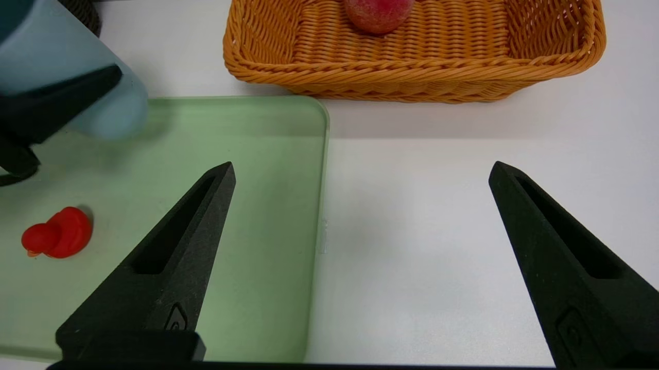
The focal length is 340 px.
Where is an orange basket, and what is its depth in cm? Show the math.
Location: (411, 77)
Opposite edges: (223, 51), (604, 51)
Apparent size = 604 - 223 = 381 px
Real size ~ 29.1 cm
Distance = focal length * real size / apparent size = 340 * 29.1 / 381 = 26.0 cm
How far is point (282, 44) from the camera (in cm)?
35.6
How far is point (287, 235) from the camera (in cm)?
31.1
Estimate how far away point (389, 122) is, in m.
0.340
